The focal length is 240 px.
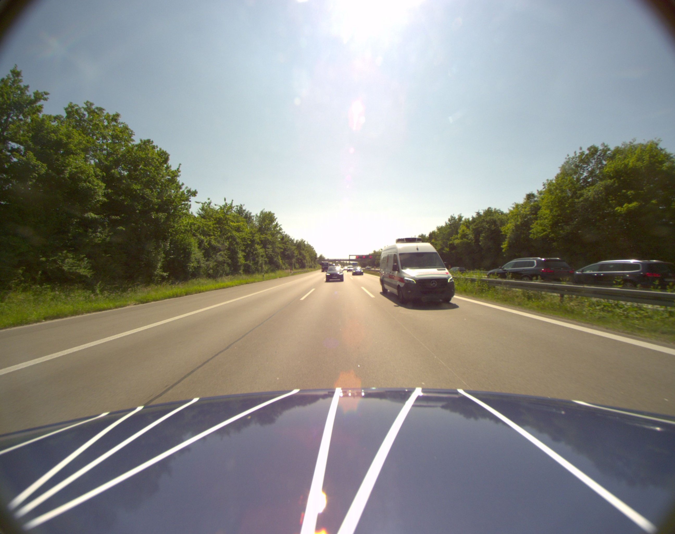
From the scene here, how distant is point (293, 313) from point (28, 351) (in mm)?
6374

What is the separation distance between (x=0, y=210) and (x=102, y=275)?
4.86m

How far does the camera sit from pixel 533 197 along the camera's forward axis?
131 ft

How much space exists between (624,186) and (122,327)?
138 feet

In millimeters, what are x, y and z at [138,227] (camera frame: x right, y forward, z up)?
(-13215, 15641, 2789)

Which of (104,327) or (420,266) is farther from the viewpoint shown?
(420,266)

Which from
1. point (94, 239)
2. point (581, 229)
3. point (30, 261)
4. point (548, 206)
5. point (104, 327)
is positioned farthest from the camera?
point (548, 206)

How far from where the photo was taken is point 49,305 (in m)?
10.8

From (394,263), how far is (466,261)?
49.1m

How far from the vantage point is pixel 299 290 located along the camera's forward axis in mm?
17616

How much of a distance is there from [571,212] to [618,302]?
101ft

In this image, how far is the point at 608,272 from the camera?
1048 cm

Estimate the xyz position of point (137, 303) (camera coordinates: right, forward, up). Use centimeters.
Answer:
(-1033, 1214, -170)

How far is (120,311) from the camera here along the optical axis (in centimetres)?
1094

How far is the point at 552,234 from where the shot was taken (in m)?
30.8

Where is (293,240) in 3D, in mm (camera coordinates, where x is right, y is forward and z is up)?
(-14186, 73982, 8997)

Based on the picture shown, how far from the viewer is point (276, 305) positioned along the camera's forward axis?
1076 centimetres

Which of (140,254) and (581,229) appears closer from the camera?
(140,254)

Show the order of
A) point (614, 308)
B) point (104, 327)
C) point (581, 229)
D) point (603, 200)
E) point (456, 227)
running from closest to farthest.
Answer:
1. point (614, 308)
2. point (104, 327)
3. point (603, 200)
4. point (581, 229)
5. point (456, 227)

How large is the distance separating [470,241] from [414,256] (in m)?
47.3

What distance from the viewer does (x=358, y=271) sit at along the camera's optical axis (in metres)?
43.4

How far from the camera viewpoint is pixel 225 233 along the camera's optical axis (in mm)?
32742

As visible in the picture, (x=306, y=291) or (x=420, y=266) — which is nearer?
(x=420, y=266)
